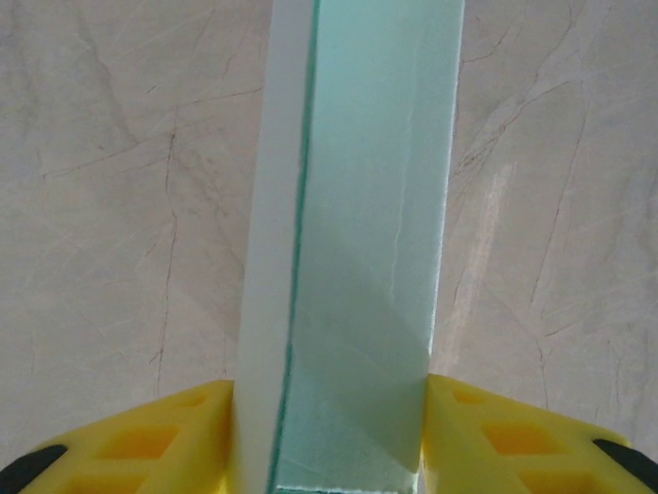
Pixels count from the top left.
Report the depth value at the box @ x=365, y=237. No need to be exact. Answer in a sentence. From the viewpoint of this photo, the box @ x=365, y=237 is 8 cm away.
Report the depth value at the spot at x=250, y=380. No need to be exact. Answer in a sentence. From the viewpoint of this photo, the spot at x=250, y=380 is 8 cm away.
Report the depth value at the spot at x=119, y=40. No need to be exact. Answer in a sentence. From the viewpoint of this photo, the spot at x=119, y=40 is 18 cm away.
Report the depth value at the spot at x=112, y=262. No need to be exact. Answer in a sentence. From the viewpoint of this photo, the spot at x=112, y=262 is 18 cm away.
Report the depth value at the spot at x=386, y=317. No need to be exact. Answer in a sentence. From the viewpoint of this photo, the spot at x=386, y=317 is 9 cm away.
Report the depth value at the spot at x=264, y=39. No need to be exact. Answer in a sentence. From the viewpoint of this photo, the spot at x=264, y=39 is 19 cm away.
